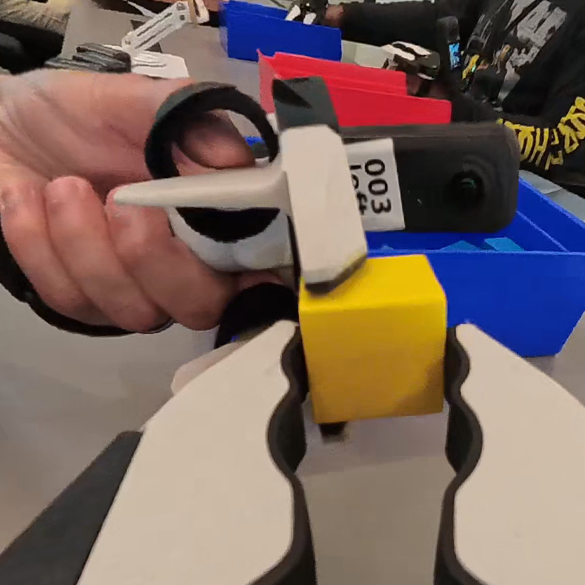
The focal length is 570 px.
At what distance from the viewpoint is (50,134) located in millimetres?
225

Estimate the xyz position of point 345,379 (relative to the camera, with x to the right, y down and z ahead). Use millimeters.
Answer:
(12, 20, 122)

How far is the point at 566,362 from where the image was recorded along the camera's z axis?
0.452 meters

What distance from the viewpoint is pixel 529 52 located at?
1100mm

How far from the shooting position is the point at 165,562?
7.0 centimetres

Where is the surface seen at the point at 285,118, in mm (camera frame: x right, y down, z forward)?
(0, -47, 172)

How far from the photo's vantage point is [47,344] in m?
0.406

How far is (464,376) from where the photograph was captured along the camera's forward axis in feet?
0.334

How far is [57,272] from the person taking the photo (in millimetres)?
206

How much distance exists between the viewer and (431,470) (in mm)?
329

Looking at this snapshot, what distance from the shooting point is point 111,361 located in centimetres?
39.6
